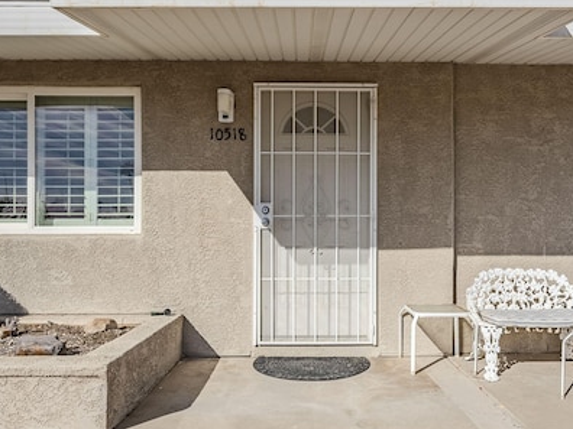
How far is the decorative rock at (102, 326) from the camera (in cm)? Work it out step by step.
Opposite edges: (83, 329), (116, 321)
Real size ~ 33.6 cm
Apparent size = sqrt((116 - 83)**2 + (329 - 321)**2) = 34 px
Focal length ~ 520 px
Distance from the camera = focal length * real size / apparent size = 520 * 33.6 / 34 = 513.9 cm
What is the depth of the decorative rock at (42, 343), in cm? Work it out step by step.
Opposite edges: (14, 345), (64, 345)
Real size ~ 40.7 cm
Apparent size = 64 - 14 = 50 px
Distance from the camera = focal length * real size / apparent size = 520 * 40.7 / 50 = 423.3 cm
